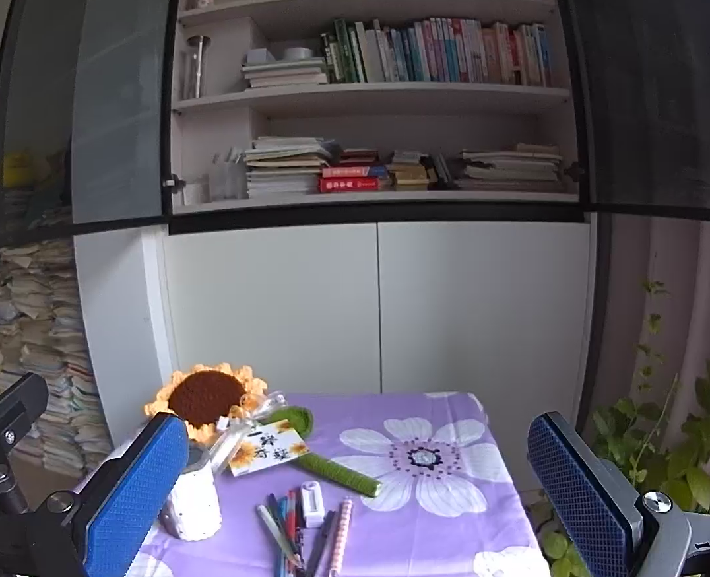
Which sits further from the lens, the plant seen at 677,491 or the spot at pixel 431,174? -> The spot at pixel 431,174
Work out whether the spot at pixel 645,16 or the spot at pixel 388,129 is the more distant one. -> The spot at pixel 388,129
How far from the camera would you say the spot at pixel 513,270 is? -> 34.9 inches
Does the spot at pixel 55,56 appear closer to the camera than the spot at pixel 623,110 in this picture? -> Yes
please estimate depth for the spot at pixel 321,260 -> 35.5 inches
